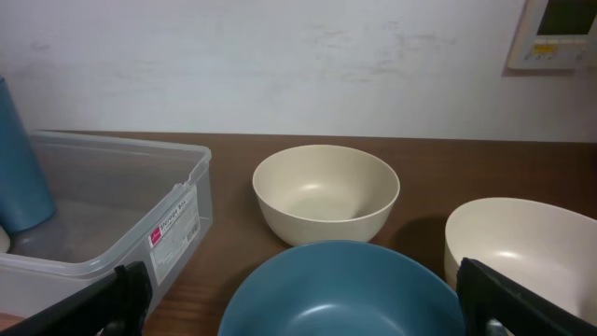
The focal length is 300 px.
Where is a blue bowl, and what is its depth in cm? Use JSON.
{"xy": [342, 288], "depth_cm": 26.4}
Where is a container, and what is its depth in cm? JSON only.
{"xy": [129, 185], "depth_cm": 37.9}
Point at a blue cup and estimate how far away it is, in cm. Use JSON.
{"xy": [28, 208], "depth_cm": 36.3}
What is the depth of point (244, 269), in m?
0.32
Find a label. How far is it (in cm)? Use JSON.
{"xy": [171, 237], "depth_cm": 26.8}
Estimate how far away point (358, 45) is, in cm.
54.9
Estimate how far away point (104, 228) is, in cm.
37.3
